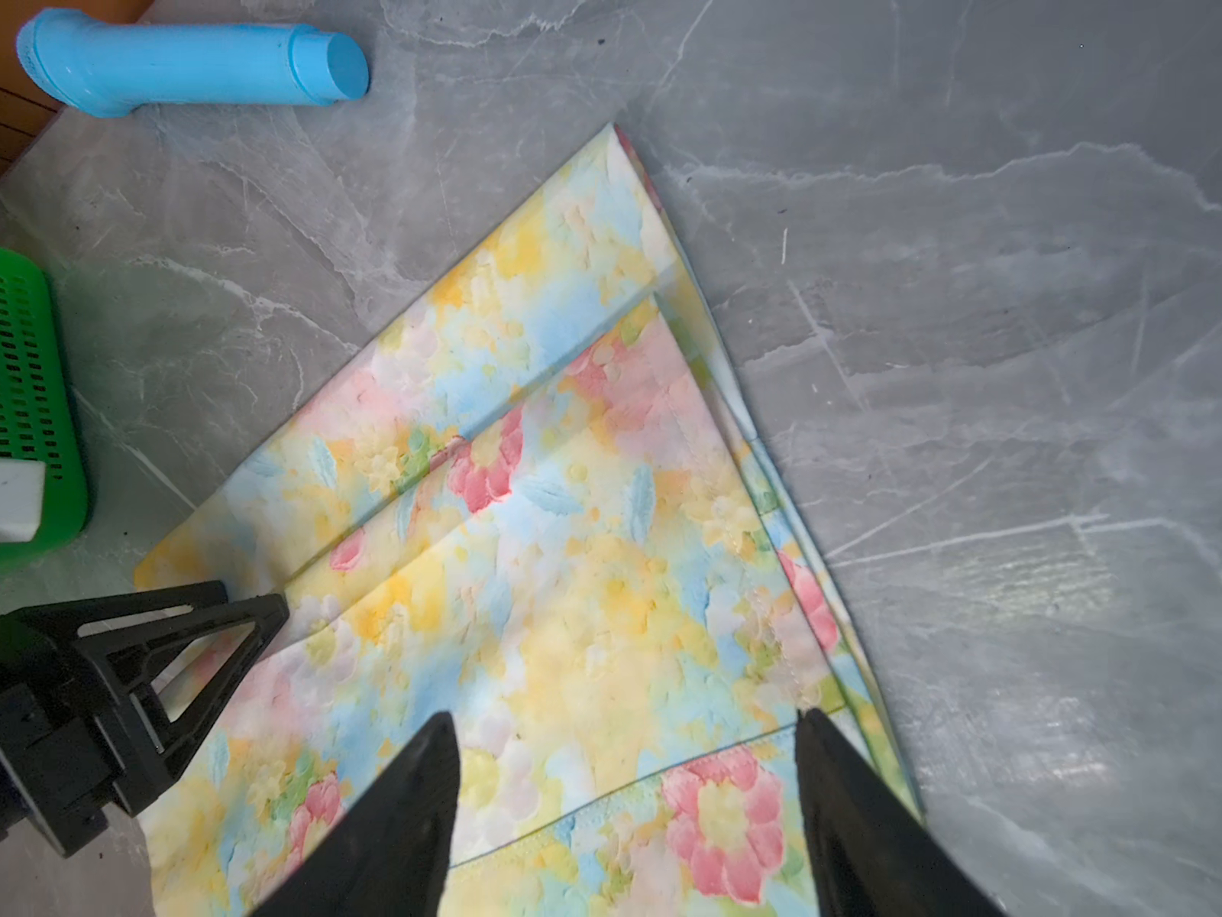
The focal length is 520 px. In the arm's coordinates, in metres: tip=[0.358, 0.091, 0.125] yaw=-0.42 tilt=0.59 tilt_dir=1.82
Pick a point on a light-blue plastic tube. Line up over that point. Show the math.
Light-blue plastic tube: at (106, 68)
Where the gripper would land: (727, 587)
Offset right in the picture ≈ -0.327 m
Offset up in the picture ≈ 0.239 m
Picture right, in the arm's axes = (cos(yaw), sin(yaw)) = (cos(-0.42), sin(-0.42)) = (0.913, -0.408)
Picture up, in the arm's axes = (-sin(yaw), cos(yaw)) = (0.408, 0.913)
Move = offset right × picture right + offset up × picture up = -0.327 × (0.913, -0.408) + 0.239 × (0.408, 0.913) = (-0.201, 0.352) m
Goal = tip + move = (0.358, 0.091) + (-0.201, 0.352) = (0.157, 0.443) m
Distance to move = √((-0.201)² + 0.352²) = 0.405 m
Already lined up (within 0.02 m)? 0.405 ≥ 0.02, so no
